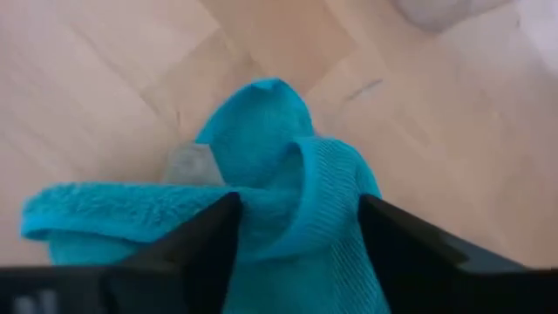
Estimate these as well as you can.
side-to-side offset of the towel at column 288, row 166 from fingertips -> left by 0.7 centimetres
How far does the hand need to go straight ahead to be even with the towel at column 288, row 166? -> 1.0 centimetres
